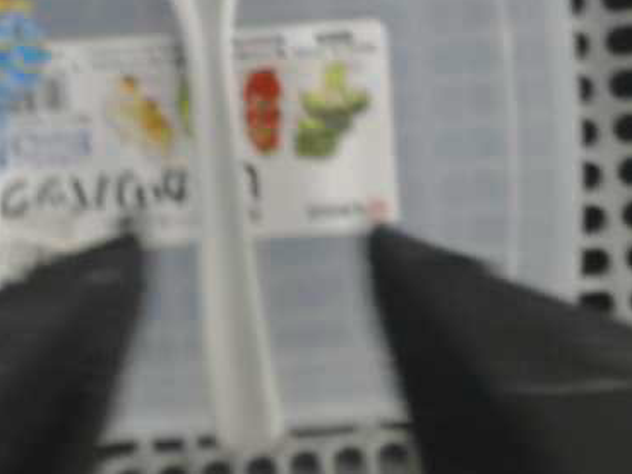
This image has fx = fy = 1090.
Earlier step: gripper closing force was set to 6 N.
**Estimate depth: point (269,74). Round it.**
27 centimetres

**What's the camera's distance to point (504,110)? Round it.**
27 centimetres

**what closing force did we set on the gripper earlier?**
The closing force was set to 6 N.

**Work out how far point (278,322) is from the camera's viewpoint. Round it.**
28 centimetres

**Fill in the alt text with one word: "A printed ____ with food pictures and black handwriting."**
Label

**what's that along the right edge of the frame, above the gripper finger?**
It's a pale surface perforated with rows of dark holes.

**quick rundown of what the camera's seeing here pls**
Blurry close-up of a translucent plastic surface, with a white label carrying food pictures and handwriting. A long white handle-like piece runs down in front of it between two dark gripper fingers. A pale panel full of dark holes shows along the right and bottom edges.

